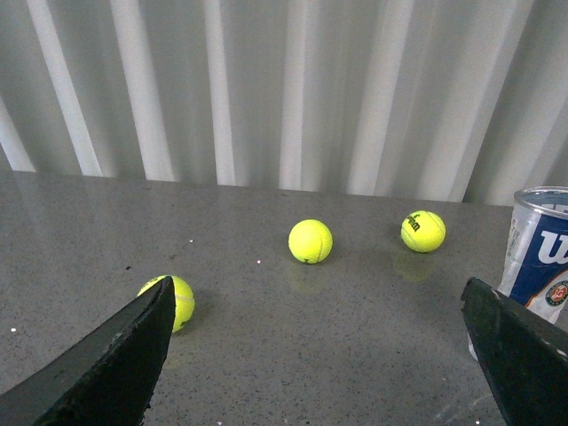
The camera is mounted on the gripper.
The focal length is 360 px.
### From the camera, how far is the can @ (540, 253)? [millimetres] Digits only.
319

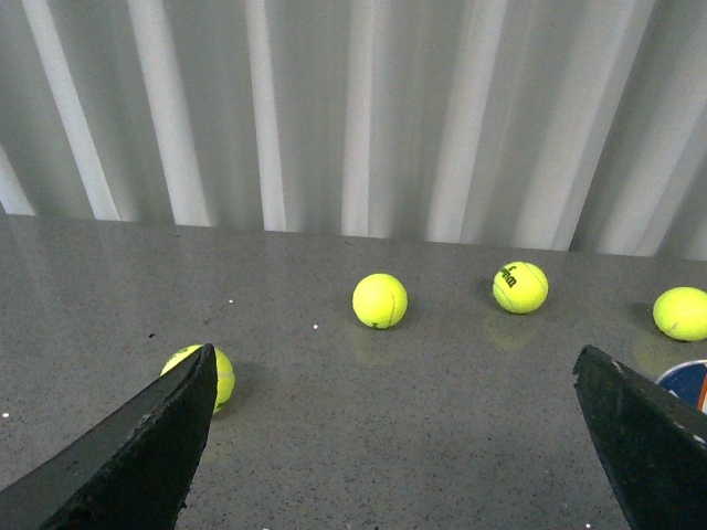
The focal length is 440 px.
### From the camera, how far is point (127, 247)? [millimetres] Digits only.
692

